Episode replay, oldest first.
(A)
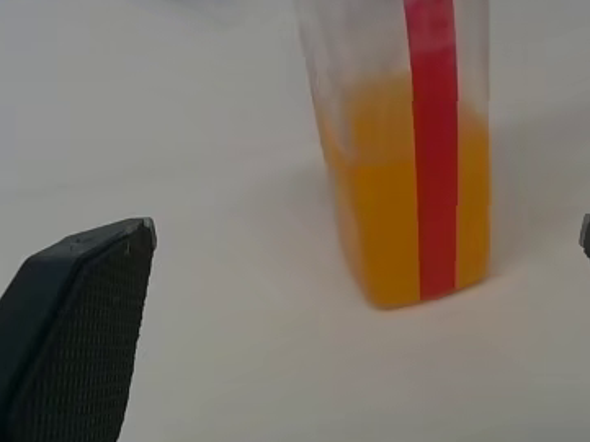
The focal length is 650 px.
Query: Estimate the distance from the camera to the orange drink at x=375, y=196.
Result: Estimated at 185 mm.
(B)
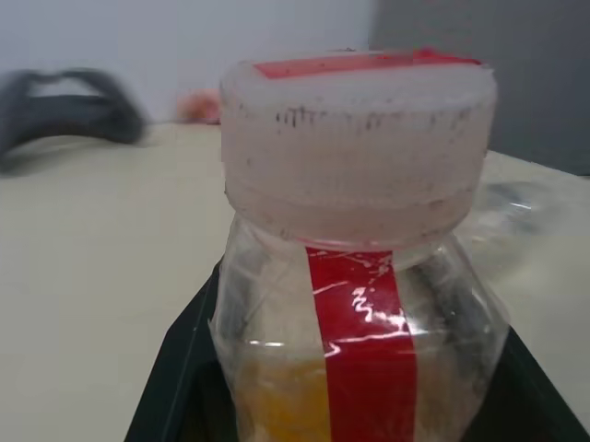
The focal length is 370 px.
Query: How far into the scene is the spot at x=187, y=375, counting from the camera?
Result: It's 59 mm away.
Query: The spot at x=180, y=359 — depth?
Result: 62 mm.
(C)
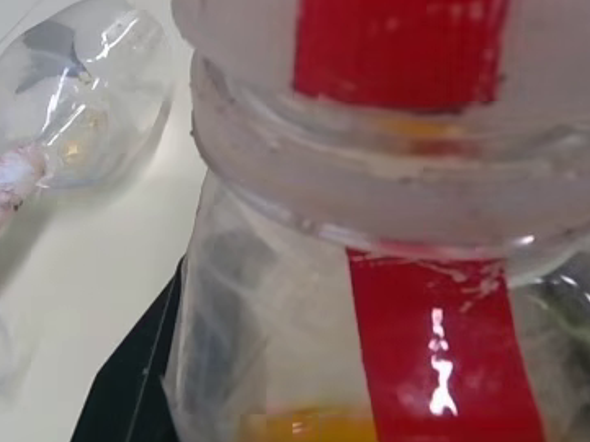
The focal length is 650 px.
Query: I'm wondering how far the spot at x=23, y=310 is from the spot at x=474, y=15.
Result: About 227 mm.
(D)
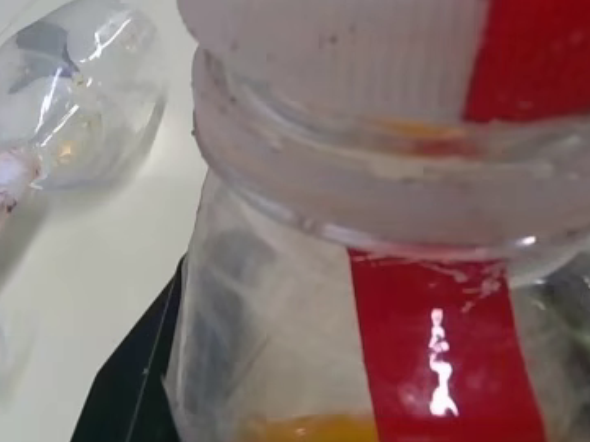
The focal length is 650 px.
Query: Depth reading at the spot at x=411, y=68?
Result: Roughly 78 mm from the viewpoint.
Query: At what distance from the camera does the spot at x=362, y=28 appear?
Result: Close to 76 mm.
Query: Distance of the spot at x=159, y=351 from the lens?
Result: Looks like 72 mm.
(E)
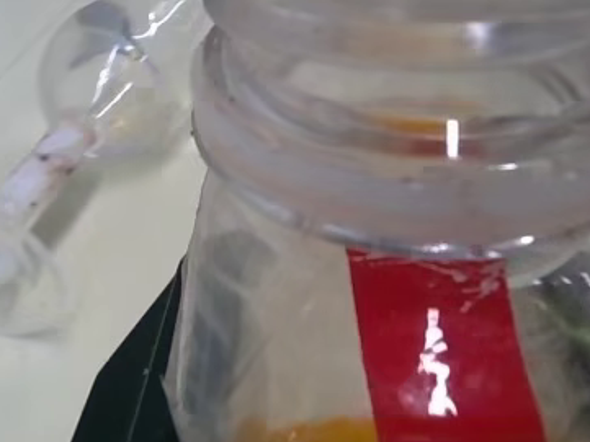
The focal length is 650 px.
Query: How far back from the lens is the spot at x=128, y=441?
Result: Around 64 mm.
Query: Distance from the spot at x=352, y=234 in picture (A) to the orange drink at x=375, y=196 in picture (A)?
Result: Estimated: 22 mm.
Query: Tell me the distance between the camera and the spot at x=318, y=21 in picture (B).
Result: Somewhere near 786 mm.
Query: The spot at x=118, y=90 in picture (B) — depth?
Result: Maybe 478 mm.
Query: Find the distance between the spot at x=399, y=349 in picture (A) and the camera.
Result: It's roughly 205 mm from the lens.
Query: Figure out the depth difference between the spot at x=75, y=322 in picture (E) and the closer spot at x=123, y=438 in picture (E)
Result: It's 186 mm deeper.
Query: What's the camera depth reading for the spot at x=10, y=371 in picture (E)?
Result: That's 238 mm.
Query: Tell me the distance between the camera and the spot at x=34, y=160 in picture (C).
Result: The spot at x=34, y=160 in picture (C) sits about 274 mm away.
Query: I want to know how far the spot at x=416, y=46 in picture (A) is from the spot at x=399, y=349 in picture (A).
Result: Just about 96 mm.
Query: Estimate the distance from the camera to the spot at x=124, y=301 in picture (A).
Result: 92 mm or so.
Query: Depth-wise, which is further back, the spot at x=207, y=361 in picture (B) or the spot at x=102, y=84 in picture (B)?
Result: The spot at x=102, y=84 in picture (B) is further.
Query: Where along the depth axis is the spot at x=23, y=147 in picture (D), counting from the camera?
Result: The camera is 283 mm from the spot at x=23, y=147 in picture (D).
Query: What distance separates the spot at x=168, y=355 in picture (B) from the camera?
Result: Somewhere near 63 mm.
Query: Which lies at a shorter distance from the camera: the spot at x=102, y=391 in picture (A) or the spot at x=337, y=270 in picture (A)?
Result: I'd say the spot at x=102, y=391 in picture (A).
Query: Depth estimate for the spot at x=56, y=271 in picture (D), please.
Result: Roughly 270 mm.
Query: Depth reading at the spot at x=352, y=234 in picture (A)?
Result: Approximately 204 mm.
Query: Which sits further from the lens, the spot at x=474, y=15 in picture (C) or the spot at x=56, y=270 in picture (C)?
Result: the spot at x=56, y=270 in picture (C)
